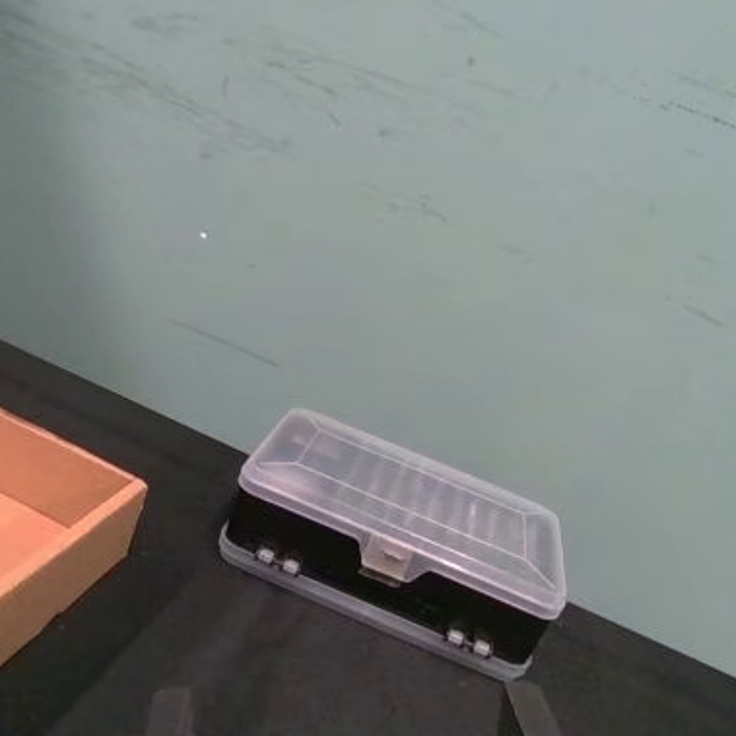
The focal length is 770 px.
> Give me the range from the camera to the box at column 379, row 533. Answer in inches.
13.3 in from the camera.
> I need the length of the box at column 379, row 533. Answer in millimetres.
It measures roughly 153 mm.
